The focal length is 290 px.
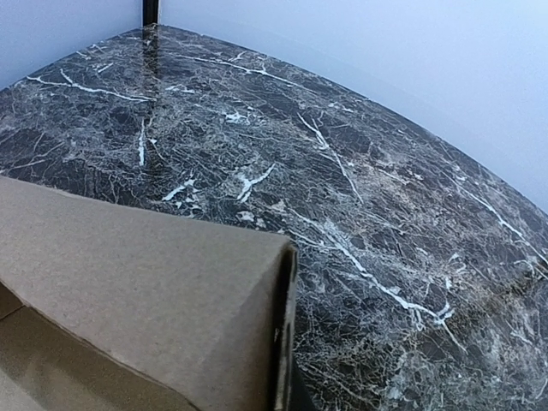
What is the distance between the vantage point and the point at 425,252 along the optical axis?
0.932ft

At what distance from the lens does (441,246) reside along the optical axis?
0.968 ft

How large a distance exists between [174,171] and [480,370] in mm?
371

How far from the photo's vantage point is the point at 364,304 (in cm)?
23.3

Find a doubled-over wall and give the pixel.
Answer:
[145, 282]

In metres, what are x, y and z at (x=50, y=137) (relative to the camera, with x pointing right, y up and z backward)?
(-0.265, 0.085, -0.286)

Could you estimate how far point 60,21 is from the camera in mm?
407

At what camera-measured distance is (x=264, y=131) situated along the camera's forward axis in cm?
36.0

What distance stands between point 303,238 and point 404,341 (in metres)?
0.13

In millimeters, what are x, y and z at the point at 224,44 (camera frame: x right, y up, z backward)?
(-85, 337, -542)

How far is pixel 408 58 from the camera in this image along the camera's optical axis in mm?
442

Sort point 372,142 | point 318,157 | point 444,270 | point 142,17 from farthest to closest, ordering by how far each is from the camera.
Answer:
point 142,17, point 372,142, point 318,157, point 444,270

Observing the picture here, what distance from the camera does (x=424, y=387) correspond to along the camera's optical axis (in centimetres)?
18.9

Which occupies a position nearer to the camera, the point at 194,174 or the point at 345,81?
the point at 194,174

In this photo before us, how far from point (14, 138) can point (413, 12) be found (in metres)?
0.64

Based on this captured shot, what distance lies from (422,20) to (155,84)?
1.501 feet

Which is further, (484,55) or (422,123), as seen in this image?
(422,123)

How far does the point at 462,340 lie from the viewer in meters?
0.22
